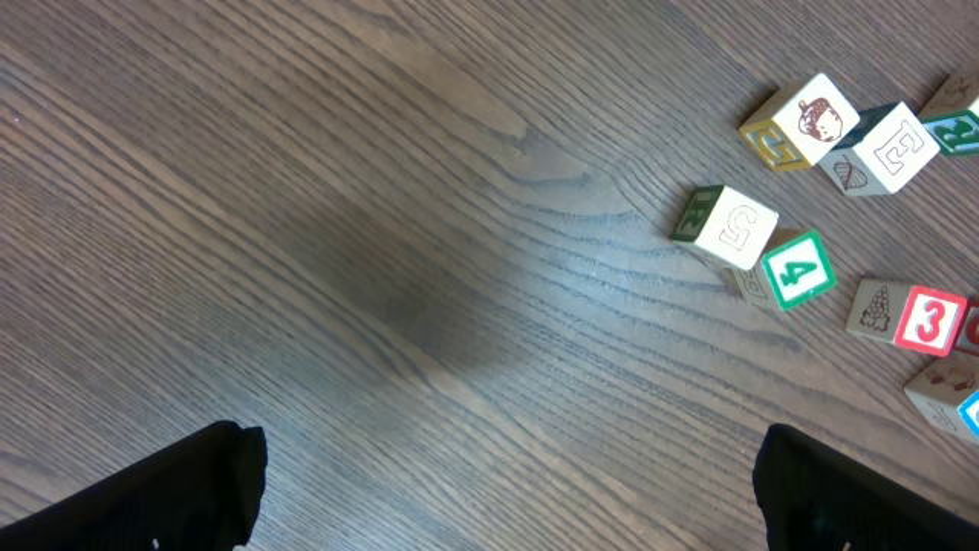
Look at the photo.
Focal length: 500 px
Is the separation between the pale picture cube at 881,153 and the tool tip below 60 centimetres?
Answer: yep
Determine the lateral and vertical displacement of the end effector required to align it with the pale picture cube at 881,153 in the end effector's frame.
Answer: 17.9 centimetres right; 2.4 centimetres up
